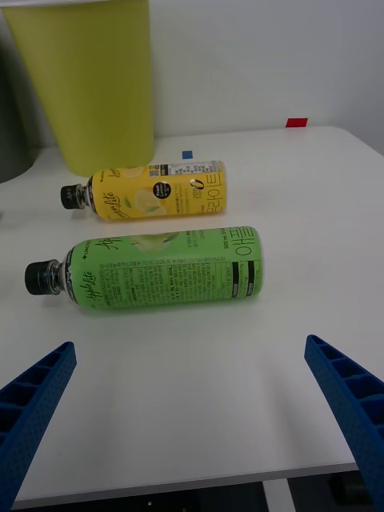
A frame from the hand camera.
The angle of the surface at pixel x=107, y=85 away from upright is 9°.
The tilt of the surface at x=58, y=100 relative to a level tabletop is 82°.
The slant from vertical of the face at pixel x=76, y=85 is 7°.
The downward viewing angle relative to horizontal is 39°.
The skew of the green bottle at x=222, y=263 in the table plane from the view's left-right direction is 4°.
